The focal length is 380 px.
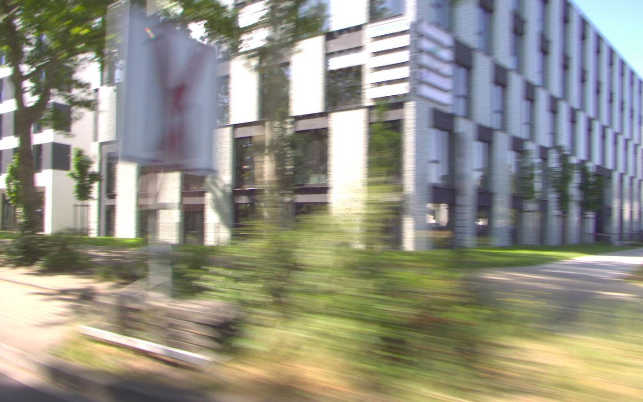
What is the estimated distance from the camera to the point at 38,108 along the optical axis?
11.8 meters

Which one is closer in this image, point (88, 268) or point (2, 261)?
point (88, 268)

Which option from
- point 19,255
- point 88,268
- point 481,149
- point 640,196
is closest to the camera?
point 88,268

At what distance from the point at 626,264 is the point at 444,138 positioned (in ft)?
33.1

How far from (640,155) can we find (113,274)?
181ft

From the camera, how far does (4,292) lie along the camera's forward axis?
23.8 ft

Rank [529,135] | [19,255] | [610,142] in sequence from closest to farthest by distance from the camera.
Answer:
1. [19,255]
2. [529,135]
3. [610,142]

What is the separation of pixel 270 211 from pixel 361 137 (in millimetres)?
12768

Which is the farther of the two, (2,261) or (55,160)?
(55,160)

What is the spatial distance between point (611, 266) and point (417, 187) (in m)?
7.54

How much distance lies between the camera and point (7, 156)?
34181 mm

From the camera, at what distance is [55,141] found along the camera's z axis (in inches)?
1215

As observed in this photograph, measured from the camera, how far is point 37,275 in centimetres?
887

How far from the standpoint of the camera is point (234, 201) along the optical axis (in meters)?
21.6

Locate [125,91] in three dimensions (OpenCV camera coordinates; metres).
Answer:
(-1.99, -1.07, 3.99)

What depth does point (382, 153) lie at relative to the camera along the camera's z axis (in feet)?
44.3

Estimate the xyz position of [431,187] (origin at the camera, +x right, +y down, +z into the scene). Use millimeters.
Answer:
(5138, -598, 17745)

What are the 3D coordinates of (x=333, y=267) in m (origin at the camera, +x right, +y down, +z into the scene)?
(0.14, 0.70, 4.19)

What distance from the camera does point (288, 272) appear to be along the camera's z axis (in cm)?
501

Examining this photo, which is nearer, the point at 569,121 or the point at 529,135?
the point at 529,135

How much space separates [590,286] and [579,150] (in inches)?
1101

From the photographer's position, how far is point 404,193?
55.4ft

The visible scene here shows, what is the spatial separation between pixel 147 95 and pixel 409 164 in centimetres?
1387
